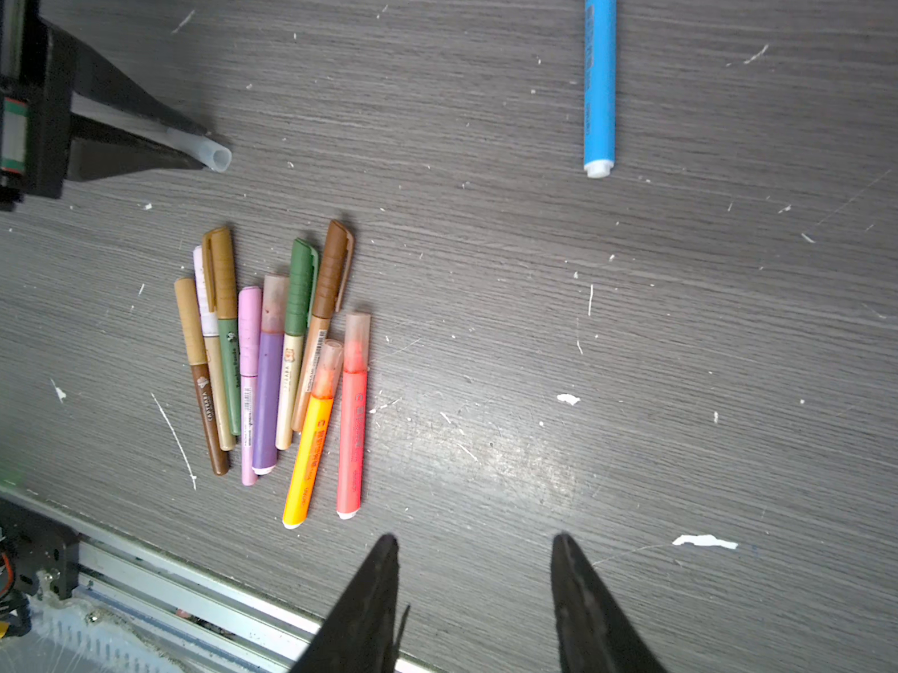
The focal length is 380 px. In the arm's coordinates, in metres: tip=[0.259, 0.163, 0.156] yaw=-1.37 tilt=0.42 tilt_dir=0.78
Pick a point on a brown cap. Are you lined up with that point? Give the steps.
Brown cap: at (333, 267)
Going straight down, the gripper lands at: (543, 394)
Gap right in the image ≈ -0.132 m
Gap up in the image ≈ 0.072 m
Image right, in the arm's axes = (cos(yaw), sin(yaw)) = (cos(-1.37), sin(-1.37)) = (0.199, -0.980)
Image up, in the arm's axes = (-sin(yaw), cos(yaw)) = (0.980, 0.199)
Move = gap right × image right + gap up × image up = -0.132 × (0.199, -0.980) + 0.072 × (0.980, 0.199) = (0.044, 0.144) m
Goal = tip + move = (0.259, 0.163) + (0.044, 0.144) = (0.303, 0.307) m
Distance to move = √(0.044² + 0.144²) = 0.151 m
Lined up (within 0.02 m)? 0.151 ≥ 0.02, so no
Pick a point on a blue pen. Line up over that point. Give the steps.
Blue pen: at (600, 77)
Going straight down, the gripper lands at: (543, 394)
Gap right in the image ≈ 0.026 m
Gap up in the image ≈ 0.160 m
Image right, in the arm's axes = (cos(yaw), sin(yaw)) = (cos(-1.37), sin(-1.37)) = (0.199, -0.980)
Image up, in the arm's axes = (-sin(yaw), cos(yaw)) = (0.980, 0.199)
Move = gap right × image right + gap up × image up = 0.026 × (0.199, -0.980) + 0.160 × (0.980, 0.199) = (0.162, 0.006) m
Goal = tip + move = (0.259, 0.163) + (0.162, 0.006) = (0.421, 0.169) m
Distance to move = √(0.162² + 0.006²) = 0.162 m
Already lined up (within 0.02 m)? 0.162 ≥ 0.02, so no
